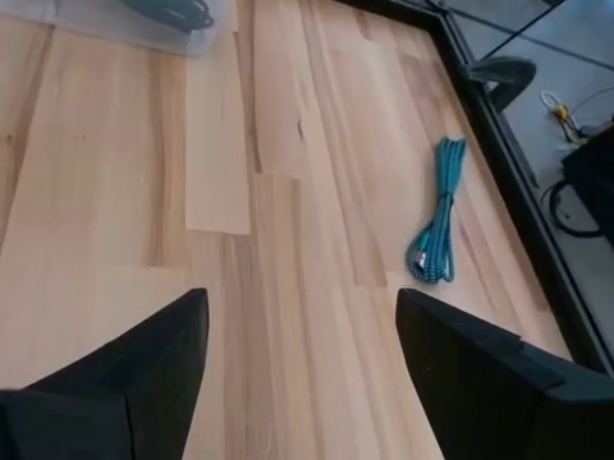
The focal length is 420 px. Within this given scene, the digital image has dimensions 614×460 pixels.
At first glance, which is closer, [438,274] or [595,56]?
[438,274]

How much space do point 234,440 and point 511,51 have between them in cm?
315.3

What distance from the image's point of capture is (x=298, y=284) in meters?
0.260

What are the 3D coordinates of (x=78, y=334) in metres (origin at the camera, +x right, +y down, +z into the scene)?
(-0.111, 0.051, 0.191)

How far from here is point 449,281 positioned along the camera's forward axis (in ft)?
1.018

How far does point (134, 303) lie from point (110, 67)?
0.176 metres

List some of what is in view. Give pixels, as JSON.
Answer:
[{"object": "teal cable", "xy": [440, 219]}]

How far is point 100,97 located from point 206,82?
0.266 ft

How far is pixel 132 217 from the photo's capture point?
0.764ft

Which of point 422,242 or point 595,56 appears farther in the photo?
point 595,56

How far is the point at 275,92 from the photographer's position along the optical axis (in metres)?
0.341

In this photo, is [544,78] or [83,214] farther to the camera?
[544,78]

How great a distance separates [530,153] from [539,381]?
2444mm

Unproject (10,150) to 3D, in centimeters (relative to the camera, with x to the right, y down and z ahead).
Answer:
(-16.9, -4.6, 22.1)

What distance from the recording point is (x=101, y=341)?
0.195 meters

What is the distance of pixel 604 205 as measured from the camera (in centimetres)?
196.1

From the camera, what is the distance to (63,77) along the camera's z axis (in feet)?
0.852

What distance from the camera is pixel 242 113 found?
31.3 centimetres
